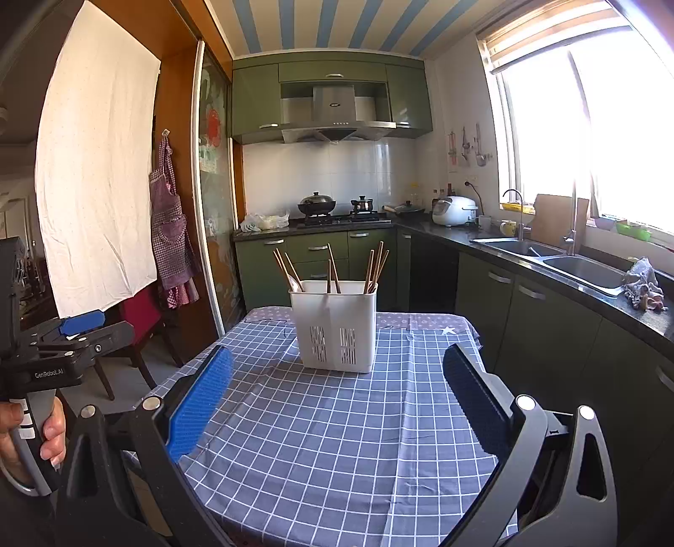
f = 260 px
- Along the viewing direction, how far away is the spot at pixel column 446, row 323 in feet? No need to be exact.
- roughly 2 ft
